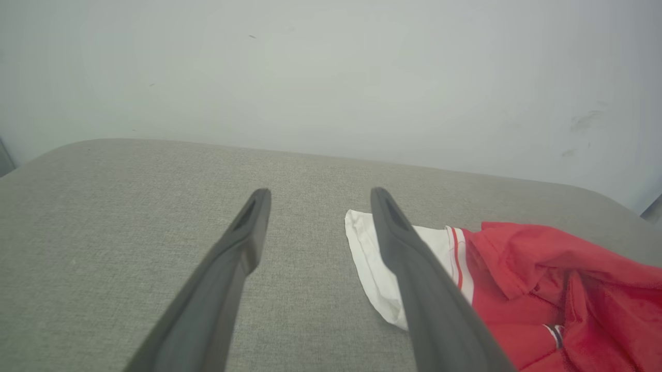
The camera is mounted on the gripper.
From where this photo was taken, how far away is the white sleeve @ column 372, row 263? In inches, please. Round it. 10in
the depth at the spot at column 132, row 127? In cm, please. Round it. 57cm
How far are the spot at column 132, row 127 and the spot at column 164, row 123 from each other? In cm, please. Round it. 8cm
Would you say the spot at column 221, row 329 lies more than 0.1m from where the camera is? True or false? false
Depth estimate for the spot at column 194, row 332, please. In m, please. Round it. 0.06m
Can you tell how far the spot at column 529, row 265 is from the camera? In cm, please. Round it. 20cm
